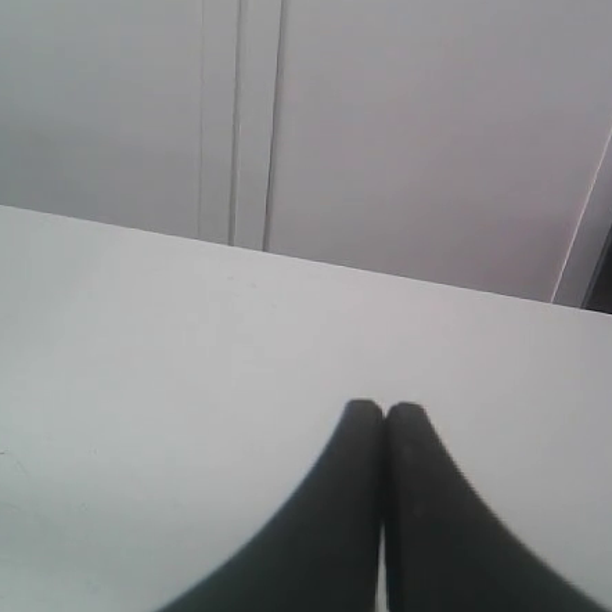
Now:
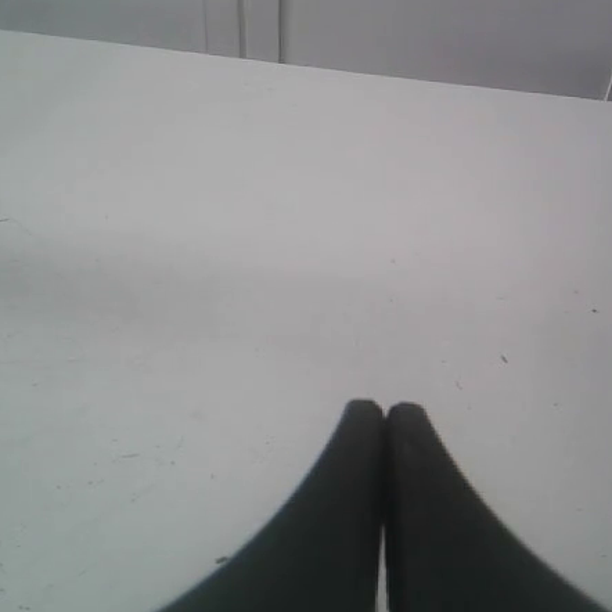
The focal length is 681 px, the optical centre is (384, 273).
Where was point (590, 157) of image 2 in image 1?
[535, 373]
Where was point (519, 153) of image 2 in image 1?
[472, 367]
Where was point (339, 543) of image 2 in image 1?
on the gripper
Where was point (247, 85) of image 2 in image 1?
[231, 280]
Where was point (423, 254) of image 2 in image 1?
hidden
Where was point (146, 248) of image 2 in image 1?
[126, 487]
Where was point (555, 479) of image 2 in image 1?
out of view
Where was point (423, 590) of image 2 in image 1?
on the gripper
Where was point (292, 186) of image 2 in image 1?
[264, 408]
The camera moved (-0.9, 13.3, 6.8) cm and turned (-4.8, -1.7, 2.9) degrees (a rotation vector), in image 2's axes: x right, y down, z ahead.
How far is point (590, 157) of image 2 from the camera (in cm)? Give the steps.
In image 1: (535, 373)
Lens distortion: small
With the camera's turn undone = (535, 373) rotated by (4.8, 1.7, -2.9) degrees = (558, 308)
Disparity in y = 308 − 157 = 151 px
Pixels from centre = 308 − 273 = 35 px
Depth = (focal length × move down − pixels from centre × move ahead) ÷ disparity = (681 × 13.3 − 35 × 6.8) ÷ 151 = (9057.3 − 238) ÷ 151 = 8819.3 ÷ 151 = 58.4 cm
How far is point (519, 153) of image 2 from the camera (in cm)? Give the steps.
In image 1: (472, 367)
Lens distortion: small
With the camera's turn undone = (472, 367) rotated by (4.8, 1.7, -2.9) degrees = (495, 305)
Disparity in y = 305 − 153 = 152 px
Pixels from centre = 305 − 273 = 32 px
Depth = (focal length × move down − pixels from centre × move ahead) ÷ disparity = (681 × 13.3 − 32 × 6.8) ÷ 152 = (9057.3 − 217.6) ÷ 152 = 8839.7 ÷ 152 = 58.2 cm
